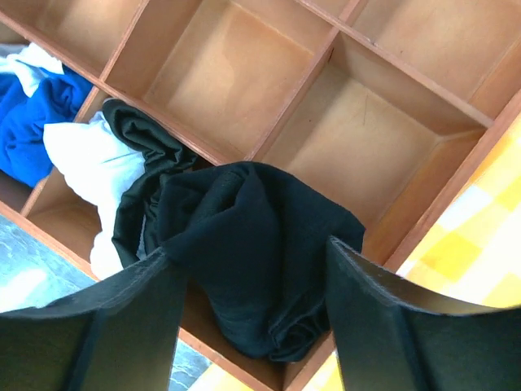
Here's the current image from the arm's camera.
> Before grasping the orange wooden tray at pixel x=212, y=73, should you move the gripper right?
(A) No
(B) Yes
(A)
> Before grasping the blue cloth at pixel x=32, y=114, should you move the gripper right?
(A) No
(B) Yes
(A)
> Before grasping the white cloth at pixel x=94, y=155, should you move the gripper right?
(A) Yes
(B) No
(B)
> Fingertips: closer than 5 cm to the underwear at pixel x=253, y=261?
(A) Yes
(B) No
(A)
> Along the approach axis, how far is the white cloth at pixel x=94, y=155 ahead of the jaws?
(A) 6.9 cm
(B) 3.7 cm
(B)
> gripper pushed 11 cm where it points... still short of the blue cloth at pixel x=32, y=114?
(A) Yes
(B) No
(B)
